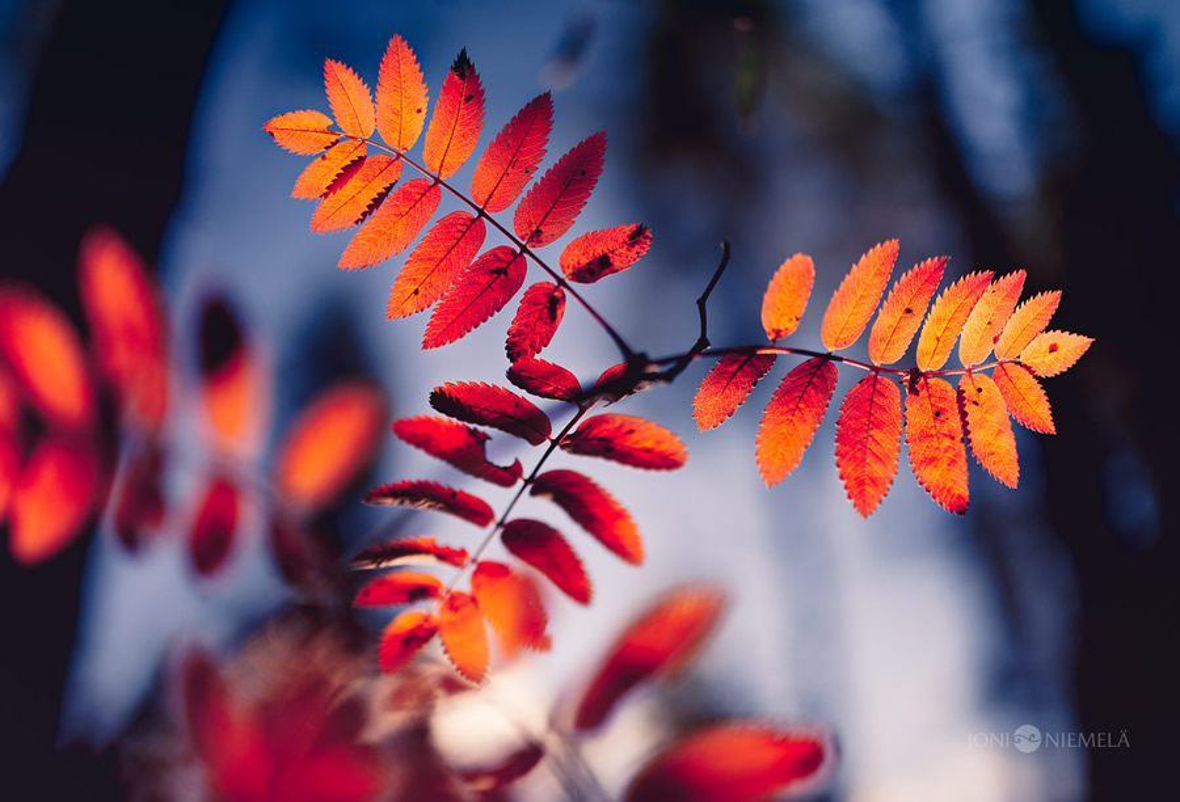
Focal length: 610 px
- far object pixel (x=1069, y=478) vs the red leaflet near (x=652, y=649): Pixel (x=1069, y=478).
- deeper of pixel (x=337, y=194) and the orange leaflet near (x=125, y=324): The orange leaflet near (x=125, y=324).
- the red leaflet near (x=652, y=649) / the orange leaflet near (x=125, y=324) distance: 5 in.
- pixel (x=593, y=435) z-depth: 3 in.
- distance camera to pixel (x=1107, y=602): 8 in.
